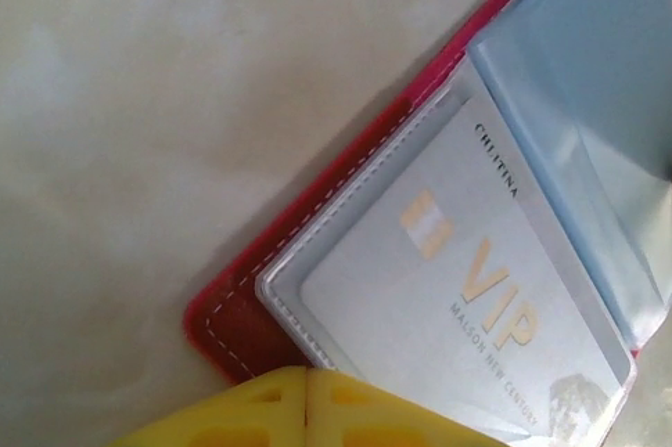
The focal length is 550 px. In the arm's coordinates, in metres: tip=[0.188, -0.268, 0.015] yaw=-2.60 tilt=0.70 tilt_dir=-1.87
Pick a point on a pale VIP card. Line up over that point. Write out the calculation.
Pale VIP card: at (477, 276)
Where the gripper would land: (294, 390)
Gap right in the picture ≈ 0.035 m
Gap up in the picture ≈ 0.019 m
Picture right, in the arm's axes = (cos(yaw), sin(yaw)) = (cos(-2.60), sin(-2.60)) = (-0.857, -0.516)
Picture up, in the arm's axes = (-sin(yaw), cos(yaw)) = (0.516, -0.857)
Move = gap right · picture right + gap up · picture up = 0.035 · (-0.857, -0.516) + 0.019 · (0.516, -0.857) = (-0.020, -0.034) m
Goal = tip + move = (0.188, -0.268) + (-0.020, -0.034) = (0.168, -0.302) m
Distance to move = √((-0.020)² + (-0.034)²) = 0.039 m
Lined up before moving (within 0.02 m)? 0.039 ≥ 0.02, so no
